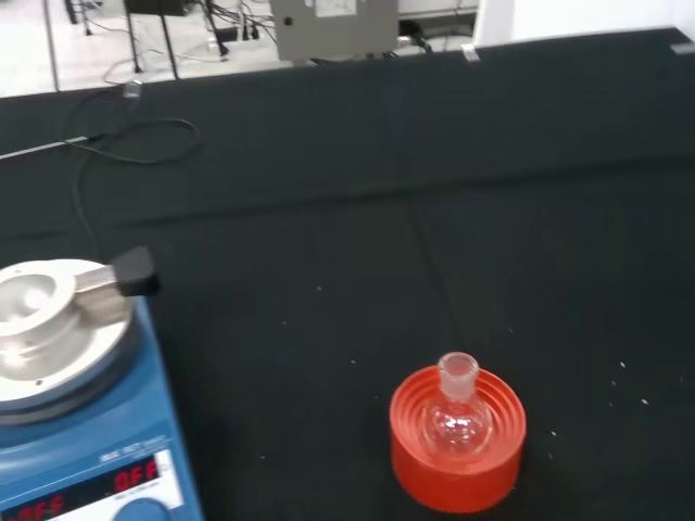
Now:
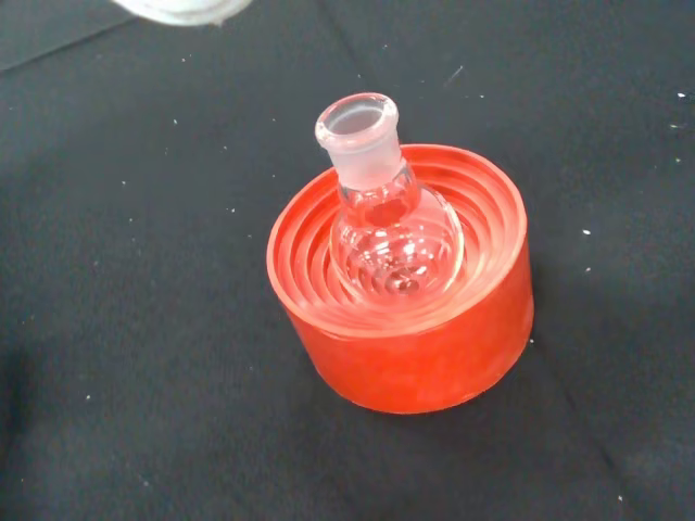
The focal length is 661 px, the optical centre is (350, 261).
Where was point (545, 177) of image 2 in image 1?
[538, 393]
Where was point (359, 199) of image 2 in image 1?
[448, 400]
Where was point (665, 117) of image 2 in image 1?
[611, 375]
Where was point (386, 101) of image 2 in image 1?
[473, 360]
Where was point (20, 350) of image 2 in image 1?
[220, 415]
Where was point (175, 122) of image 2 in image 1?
[319, 285]
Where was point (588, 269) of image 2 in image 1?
[550, 455]
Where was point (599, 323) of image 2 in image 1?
[550, 488]
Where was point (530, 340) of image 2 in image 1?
[513, 487]
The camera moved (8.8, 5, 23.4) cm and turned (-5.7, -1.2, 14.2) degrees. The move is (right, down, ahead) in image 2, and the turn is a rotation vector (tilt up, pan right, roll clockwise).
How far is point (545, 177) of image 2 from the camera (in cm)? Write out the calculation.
In image 1: (538, 393)
Lens distortion: small
Without the rotation = (538, 393) rotated by (5.7, 1.2, -14.2) degrees = (569, 276)
Shift in y = 276 - 177 = 99 px
Pixels from centre = 276 - 261 = 15 px
Depth = (focal length * move down - pixels from centre * move ahead) / shift = (661 * 5 - 15 * 23.4) / 99 = (3305 - 351) / 99 = 2954 / 99 = 29.8 cm
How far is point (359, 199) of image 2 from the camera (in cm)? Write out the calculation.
In image 1: (448, 400)
Lens distortion: small
Without the rotation = (448, 400) rotated by (5.7, 1.2, -14.2) degrees = (483, 304)
Shift in x = 483 - 359 = 124 px
Pixels from centre = 483 - 350 = 133 px
Depth = (focal length * move right - pixels from centre * move ahead) / shift = (661 * 8.8 - 133 * 23.4) / 124 = (5816.8 - 3112.2) / 124 = 2704.6 / 124 = 21.8 cm
